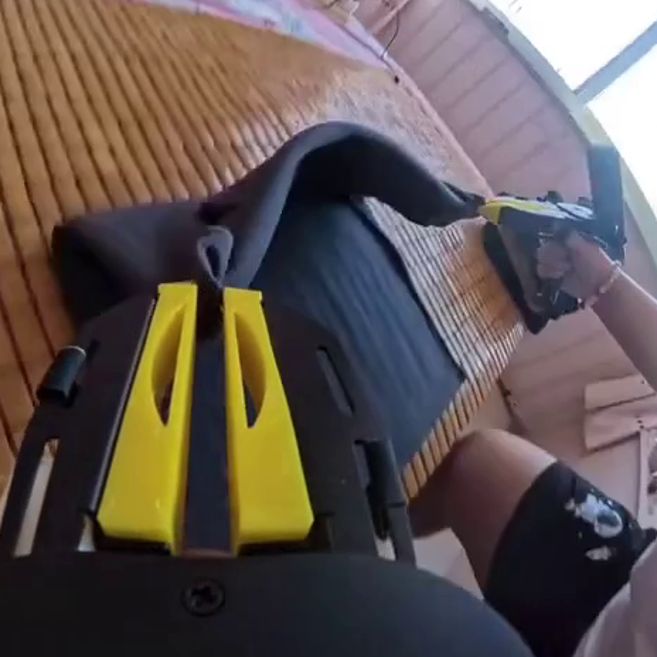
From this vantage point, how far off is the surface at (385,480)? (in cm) 7.7 cm
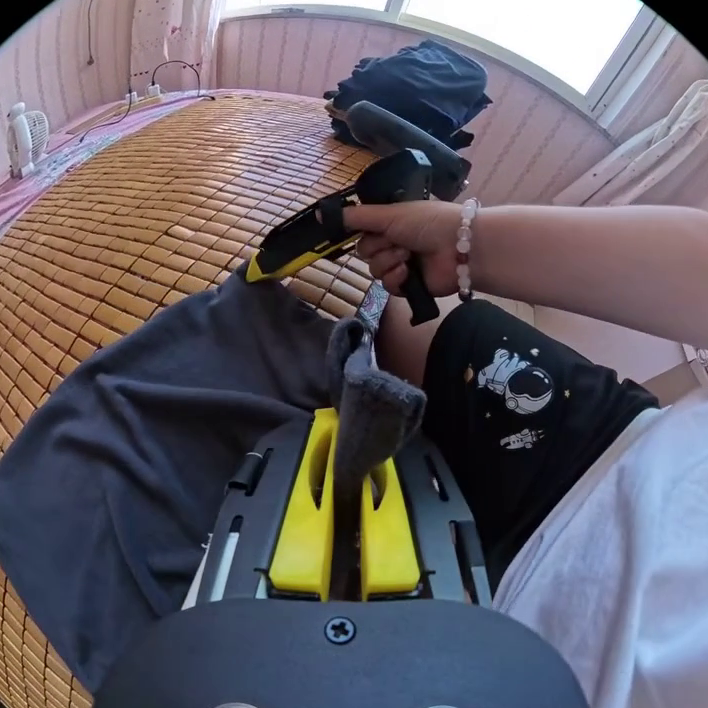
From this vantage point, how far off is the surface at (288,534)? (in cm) 6.2 cm
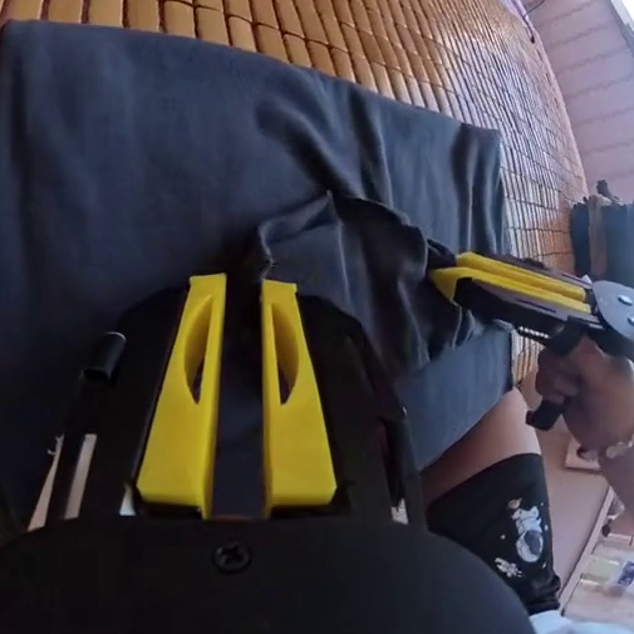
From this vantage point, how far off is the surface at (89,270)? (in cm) 12.1 cm
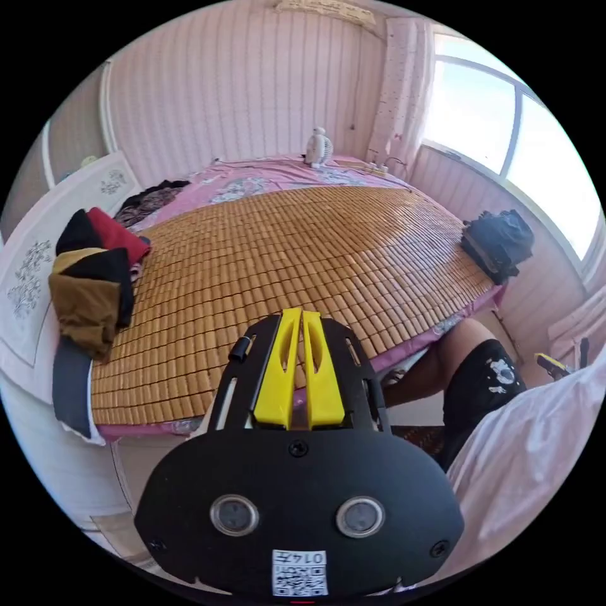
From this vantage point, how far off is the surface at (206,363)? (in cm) 27.5 cm
